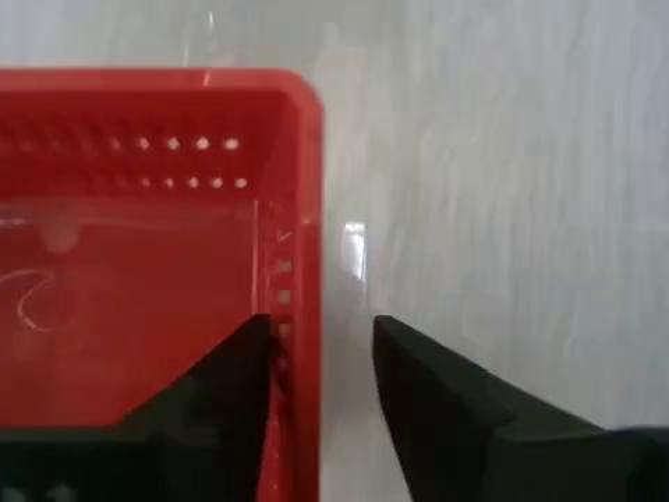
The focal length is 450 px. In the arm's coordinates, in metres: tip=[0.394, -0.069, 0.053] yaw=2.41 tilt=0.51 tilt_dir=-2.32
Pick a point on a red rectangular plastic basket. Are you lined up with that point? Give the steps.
Red rectangular plastic basket: at (85, 265)
Going straight down, the gripper lands at: (324, 333)
Error right in the image ≈ -0.073 m
Error up in the image ≈ 0.021 m
Image right, in the arm's axes = (cos(yaw), sin(yaw)) = (cos(2.41), sin(2.41)) = (-0.744, 0.668)
Image up, in the arm's axes = (-sin(yaw), cos(yaw)) = (-0.668, -0.744)
Move = error right × image right + error up × image up = -0.073 × (-0.744, 0.668) + 0.021 × (-0.668, -0.744) = (0.040, -0.064) m
Goal = tip + move = (0.394, -0.069) + (0.040, -0.064) = (0.434, -0.133) m
Length of the move = √(0.040² + (-0.064)²) = 0.075 m
Lined up (within 0.02 m)? 0.075 ≥ 0.02, so no
